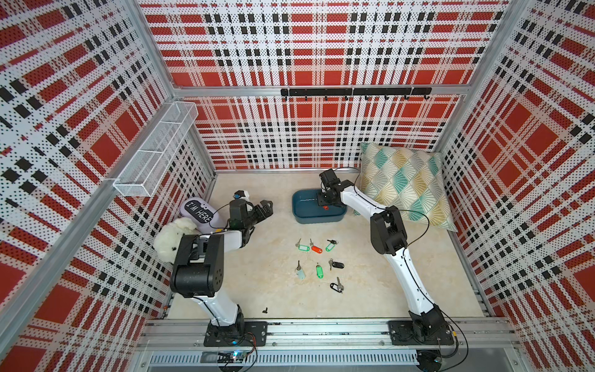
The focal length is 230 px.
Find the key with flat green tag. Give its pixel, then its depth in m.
(304, 248), 0.952 m
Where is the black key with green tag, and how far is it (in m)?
(330, 246), 0.957 m
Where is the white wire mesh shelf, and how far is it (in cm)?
(143, 174), 70.1 cm
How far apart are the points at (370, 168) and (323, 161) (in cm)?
31.7
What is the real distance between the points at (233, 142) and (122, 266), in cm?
69.1
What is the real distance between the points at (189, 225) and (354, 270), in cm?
64.1
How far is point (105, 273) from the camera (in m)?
0.625
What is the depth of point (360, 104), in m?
0.993
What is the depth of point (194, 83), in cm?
90.5
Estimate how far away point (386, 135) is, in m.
1.133
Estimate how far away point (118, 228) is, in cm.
66.7
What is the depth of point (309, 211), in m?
1.083
